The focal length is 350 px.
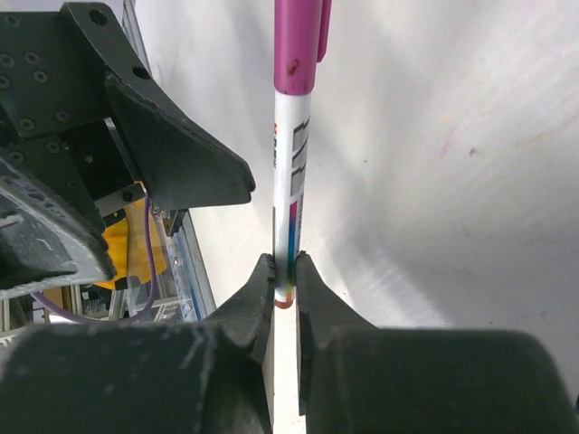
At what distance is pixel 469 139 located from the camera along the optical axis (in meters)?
0.111

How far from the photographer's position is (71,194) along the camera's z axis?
158mm

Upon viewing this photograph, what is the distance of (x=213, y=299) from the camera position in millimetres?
323

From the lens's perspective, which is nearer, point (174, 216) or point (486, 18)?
point (486, 18)

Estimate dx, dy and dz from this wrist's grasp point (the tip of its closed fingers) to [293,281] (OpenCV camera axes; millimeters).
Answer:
(2, 8, -5)

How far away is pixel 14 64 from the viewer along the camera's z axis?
14.6 cm

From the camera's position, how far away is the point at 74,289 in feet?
7.718

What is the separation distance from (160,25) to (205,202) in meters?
0.331

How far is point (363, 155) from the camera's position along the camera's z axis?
0.150 metres

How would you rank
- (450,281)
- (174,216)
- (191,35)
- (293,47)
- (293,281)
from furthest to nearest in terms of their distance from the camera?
(174,216) → (191,35) → (293,281) → (450,281) → (293,47)

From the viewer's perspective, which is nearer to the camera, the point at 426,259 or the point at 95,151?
the point at 426,259

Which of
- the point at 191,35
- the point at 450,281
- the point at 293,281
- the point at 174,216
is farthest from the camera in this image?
the point at 174,216

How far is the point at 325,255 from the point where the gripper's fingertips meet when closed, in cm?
3.3

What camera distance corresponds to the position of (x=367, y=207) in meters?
0.150

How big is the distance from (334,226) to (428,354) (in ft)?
0.450

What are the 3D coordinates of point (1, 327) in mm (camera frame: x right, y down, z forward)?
(-1713, 640, 2063)

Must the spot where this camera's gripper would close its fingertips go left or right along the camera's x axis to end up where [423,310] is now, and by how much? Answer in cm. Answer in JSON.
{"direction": "right", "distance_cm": 5.1}

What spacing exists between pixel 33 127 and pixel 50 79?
2.4 centimetres

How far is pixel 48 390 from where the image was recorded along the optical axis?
3.1cm

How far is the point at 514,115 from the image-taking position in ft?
0.326

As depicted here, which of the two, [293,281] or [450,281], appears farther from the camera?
[293,281]

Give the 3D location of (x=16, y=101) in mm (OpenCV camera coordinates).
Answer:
(-114, -49, 145)

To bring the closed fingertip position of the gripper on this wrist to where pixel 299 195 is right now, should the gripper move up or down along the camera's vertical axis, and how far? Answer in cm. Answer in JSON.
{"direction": "up", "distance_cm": 2.6}

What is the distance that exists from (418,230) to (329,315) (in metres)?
0.063

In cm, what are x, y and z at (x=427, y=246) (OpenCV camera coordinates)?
(4.9, 1.0, 12.7)

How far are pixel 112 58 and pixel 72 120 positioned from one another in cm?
3.4

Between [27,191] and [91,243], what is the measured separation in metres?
0.028
